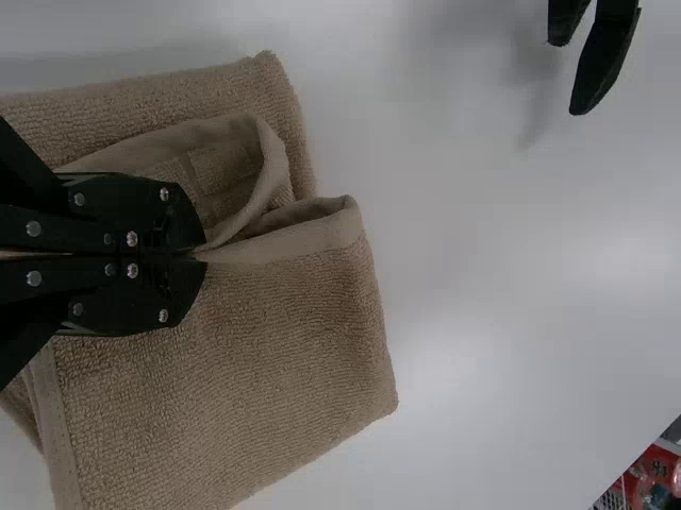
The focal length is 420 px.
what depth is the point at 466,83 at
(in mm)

317 millimeters

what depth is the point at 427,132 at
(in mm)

305 millimeters

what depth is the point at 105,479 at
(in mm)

192 millimeters

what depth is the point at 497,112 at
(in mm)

335 millimeters

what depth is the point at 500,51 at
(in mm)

329 millimeters

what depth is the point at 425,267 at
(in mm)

318 millimeters

